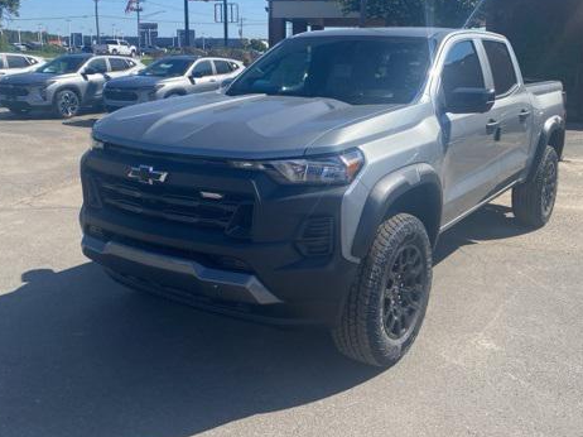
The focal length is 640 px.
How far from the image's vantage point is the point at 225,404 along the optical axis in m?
3.32

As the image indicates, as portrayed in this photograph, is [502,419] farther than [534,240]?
No

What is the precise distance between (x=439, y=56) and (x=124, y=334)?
277 centimetres

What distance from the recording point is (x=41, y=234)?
244 inches

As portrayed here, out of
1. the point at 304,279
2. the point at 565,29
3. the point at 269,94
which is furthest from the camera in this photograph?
the point at 565,29

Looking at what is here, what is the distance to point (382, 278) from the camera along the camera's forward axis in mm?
3339

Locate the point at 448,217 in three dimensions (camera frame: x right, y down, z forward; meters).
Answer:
(1.08, 0.00, 4.34)

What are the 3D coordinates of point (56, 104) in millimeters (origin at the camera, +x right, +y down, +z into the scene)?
(-5562, -2712, 15239)

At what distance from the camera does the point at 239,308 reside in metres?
3.19

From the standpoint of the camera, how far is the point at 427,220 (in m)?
3.99

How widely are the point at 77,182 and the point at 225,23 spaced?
881 inches

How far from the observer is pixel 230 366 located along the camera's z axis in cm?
370

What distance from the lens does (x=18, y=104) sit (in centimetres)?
1515

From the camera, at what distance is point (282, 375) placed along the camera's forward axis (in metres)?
3.60

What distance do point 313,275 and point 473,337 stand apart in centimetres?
151

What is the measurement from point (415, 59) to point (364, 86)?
40 cm

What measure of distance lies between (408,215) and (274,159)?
96 cm

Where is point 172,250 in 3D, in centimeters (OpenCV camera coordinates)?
(-61, 16, 330)

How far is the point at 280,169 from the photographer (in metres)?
3.05

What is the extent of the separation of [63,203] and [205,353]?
422 cm

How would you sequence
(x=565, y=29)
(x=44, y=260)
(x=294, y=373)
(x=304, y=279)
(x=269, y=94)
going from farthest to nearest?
(x=565, y=29)
(x=44, y=260)
(x=269, y=94)
(x=294, y=373)
(x=304, y=279)

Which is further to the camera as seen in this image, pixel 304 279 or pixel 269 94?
pixel 269 94

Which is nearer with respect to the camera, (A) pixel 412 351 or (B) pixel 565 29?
(A) pixel 412 351
